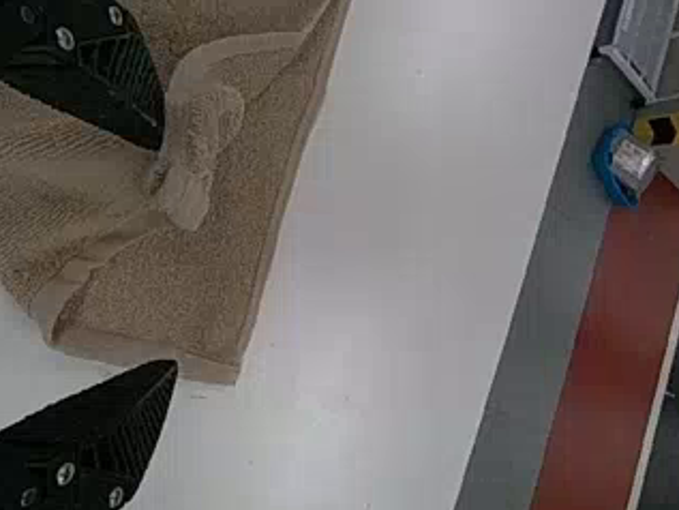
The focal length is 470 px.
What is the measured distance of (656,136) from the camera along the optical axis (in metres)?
1.940

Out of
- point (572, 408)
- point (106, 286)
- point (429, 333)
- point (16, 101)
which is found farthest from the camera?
point (572, 408)

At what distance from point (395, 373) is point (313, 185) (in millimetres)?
163

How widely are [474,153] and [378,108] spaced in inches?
4.11

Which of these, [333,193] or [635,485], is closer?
[333,193]

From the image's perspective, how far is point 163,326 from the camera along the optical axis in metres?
0.274

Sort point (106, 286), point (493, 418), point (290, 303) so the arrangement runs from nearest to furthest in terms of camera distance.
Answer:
point (106, 286), point (290, 303), point (493, 418)

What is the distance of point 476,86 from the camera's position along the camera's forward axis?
1.289 ft

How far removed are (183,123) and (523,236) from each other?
322mm

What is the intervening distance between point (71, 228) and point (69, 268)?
0.021 m

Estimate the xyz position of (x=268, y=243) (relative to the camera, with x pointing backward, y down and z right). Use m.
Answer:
(-0.301, -0.008, -0.045)

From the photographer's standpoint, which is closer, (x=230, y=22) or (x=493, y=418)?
(x=230, y=22)

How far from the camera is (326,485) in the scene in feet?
1.131

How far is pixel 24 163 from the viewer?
0.227m

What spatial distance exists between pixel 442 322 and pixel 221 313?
191 mm

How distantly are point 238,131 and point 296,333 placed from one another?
13.8 centimetres

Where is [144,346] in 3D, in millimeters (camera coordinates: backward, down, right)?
(-268, 52, -111)

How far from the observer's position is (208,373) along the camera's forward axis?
0.943ft

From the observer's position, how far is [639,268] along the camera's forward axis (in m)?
2.146

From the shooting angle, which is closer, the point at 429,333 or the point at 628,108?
the point at 429,333

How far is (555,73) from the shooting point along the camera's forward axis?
444 millimetres

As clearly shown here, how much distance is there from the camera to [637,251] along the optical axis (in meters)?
2.127

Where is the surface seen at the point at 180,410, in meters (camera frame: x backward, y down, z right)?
(-0.285, 0.094, -0.096)
